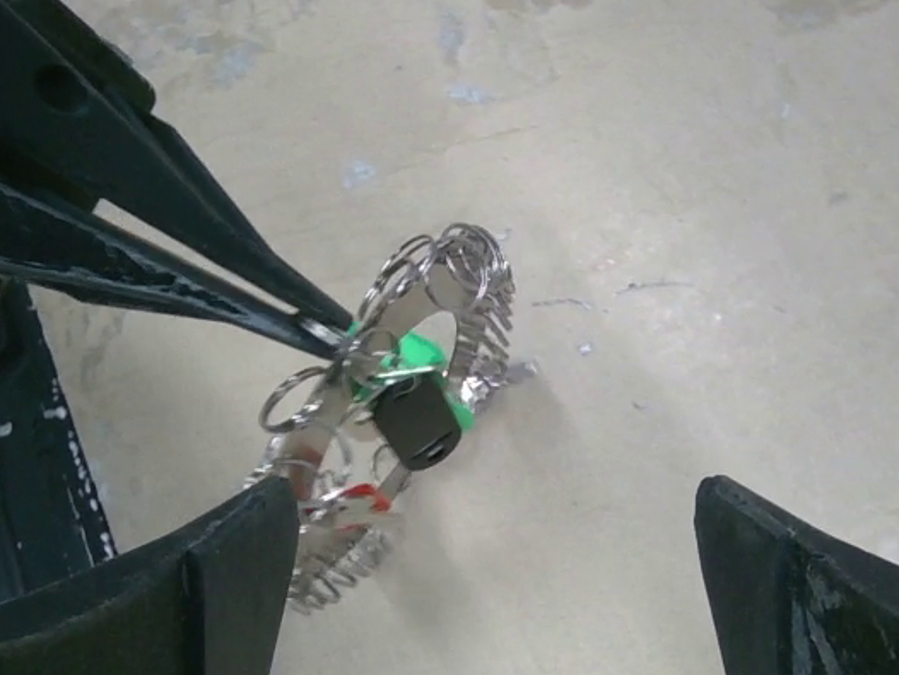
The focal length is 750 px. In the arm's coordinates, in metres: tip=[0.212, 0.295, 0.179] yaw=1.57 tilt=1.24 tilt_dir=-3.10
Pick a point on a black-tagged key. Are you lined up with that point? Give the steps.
Black-tagged key: at (412, 416)
Going straight down, the gripper lands at: (557, 587)
Gap right in the picture ≈ -0.031 m
Gap up in the picture ≈ 0.034 m
Picture right, in the arm's axes = (cos(yaw), sin(yaw)) = (cos(1.57), sin(1.57)) = (0.001, 1.000)
Picture up, in the arm's axes = (-sin(yaw), cos(yaw)) = (-1.000, 0.001)
Move = gap right · picture right + gap up · picture up = -0.031 · (0.001, 1.000) + 0.034 · (-1.000, 0.001) = (-0.034, -0.031) m
New position = tip + move = (0.212, 0.295) + (-0.034, -0.031) = (0.178, 0.264) m
Distance to move = √((-0.034)² + (-0.031)²) = 0.046 m
Lined up (within 0.02 m)? 0.046 ≥ 0.02, so no
